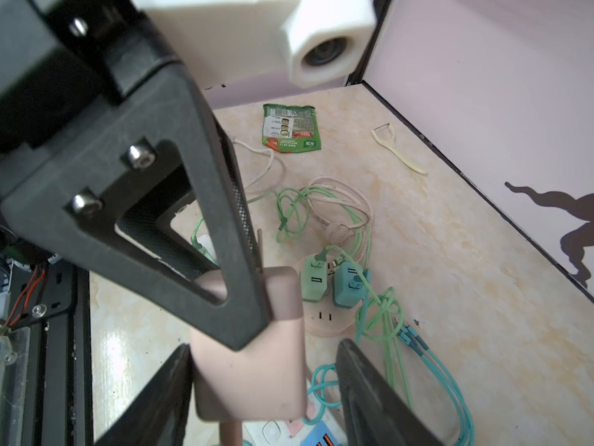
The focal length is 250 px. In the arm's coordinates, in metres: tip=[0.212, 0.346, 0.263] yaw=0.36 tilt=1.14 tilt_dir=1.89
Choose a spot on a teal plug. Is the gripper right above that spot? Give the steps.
Teal plug: at (349, 290)
Where the gripper would land: (261, 354)
Gap right in the image ≈ 0.119 m
Gap up in the image ≈ 0.095 m
Image right, in the arm's axes = (cos(yaw), sin(yaw)) = (cos(0.36), sin(0.36)) = (0.936, 0.352)
Image up, in the arm's axes = (-sin(yaw), cos(yaw)) = (-0.352, 0.936)
Move = gap right × image right + gap up × image up = 0.119 × (0.936, 0.352) + 0.095 × (-0.352, 0.936) = (0.078, 0.131) m
New position = tip + move = (0.212, 0.346) + (0.078, 0.131) = (0.290, 0.477) m
Distance to move = √(0.078² + 0.131²) = 0.152 m
Lined up (within 0.02 m)? 0.152 ≥ 0.02, so no
